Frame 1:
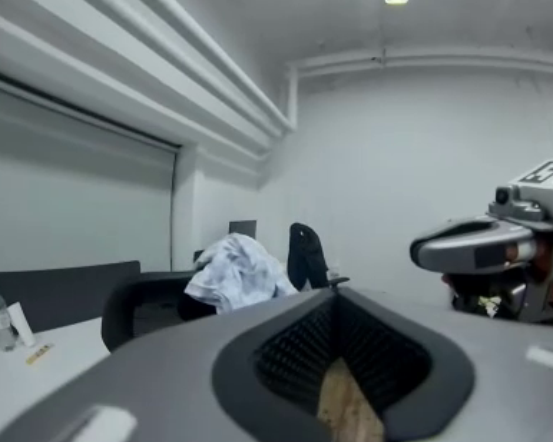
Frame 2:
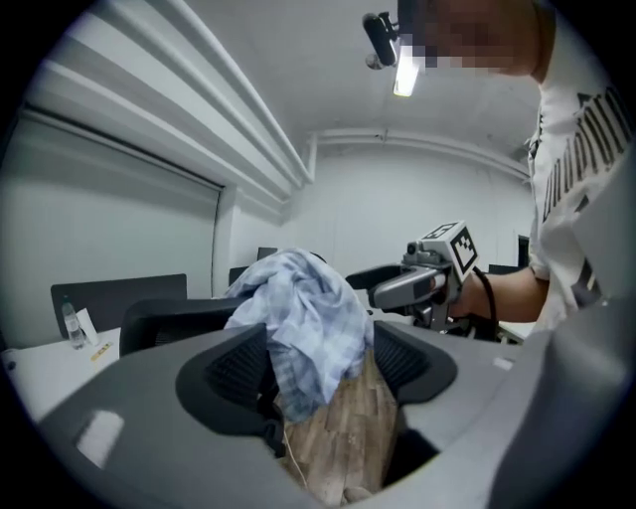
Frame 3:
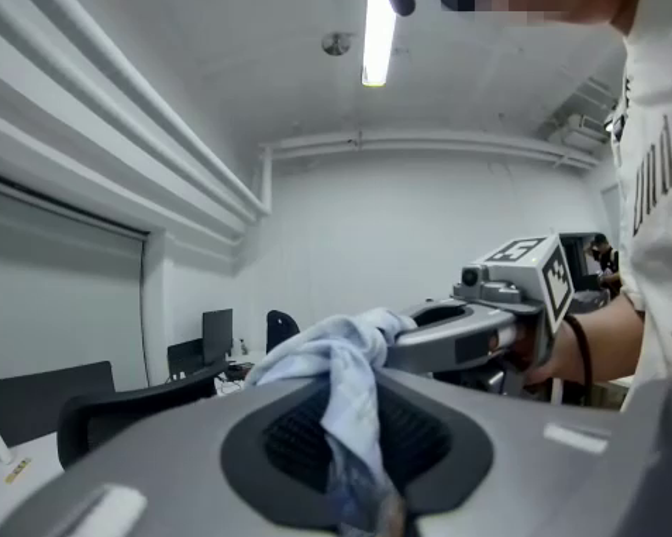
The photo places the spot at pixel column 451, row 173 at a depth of 219 cm.
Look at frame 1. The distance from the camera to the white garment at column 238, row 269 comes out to 31 cm.
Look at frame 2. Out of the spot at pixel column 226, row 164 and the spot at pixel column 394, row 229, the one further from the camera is the spot at pixel column 394, row 229.
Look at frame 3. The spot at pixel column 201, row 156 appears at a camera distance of 92 cm.
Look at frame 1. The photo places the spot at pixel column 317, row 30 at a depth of 172 cm.
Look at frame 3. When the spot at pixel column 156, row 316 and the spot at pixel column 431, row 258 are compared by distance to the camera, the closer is the spot at pixel column 156, row 316.
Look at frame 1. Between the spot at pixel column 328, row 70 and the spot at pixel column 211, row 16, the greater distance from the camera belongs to the spot at pixel column 328, row 70.
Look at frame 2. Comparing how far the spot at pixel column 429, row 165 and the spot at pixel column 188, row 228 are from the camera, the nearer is the spot at pixel column 188, row 228.
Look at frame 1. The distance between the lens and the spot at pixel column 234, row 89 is 167 cm.
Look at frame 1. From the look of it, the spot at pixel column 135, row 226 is 139 cm from the camera.
